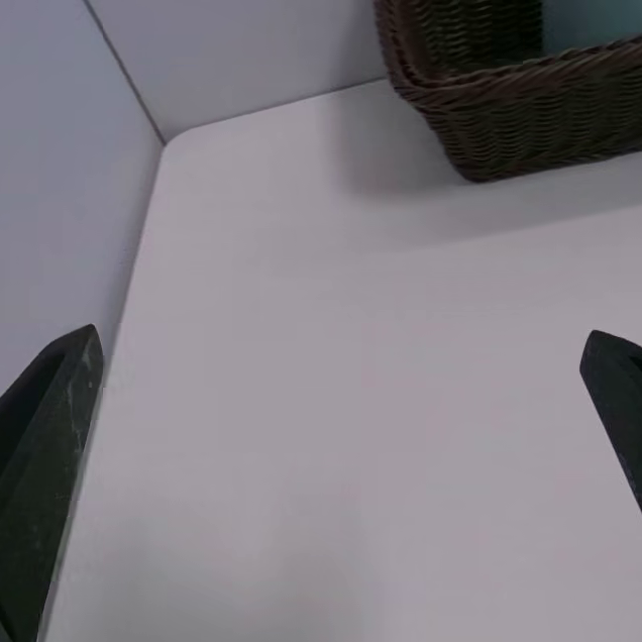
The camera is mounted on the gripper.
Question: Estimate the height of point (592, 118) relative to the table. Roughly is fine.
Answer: 0.04 meters

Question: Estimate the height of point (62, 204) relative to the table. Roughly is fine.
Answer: 0.08 meters

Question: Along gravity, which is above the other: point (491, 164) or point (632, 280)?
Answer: point (491, 164)

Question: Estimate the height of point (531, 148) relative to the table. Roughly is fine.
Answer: 0.03 meters

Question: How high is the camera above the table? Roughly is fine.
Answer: 0.32 meters

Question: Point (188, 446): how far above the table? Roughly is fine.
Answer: 0.00 meters

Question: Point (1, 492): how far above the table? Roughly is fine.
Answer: 0.26 meters

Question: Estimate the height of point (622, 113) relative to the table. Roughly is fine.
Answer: 0.04 meters

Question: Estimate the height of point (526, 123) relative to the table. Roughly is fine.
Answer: 0.05 meters

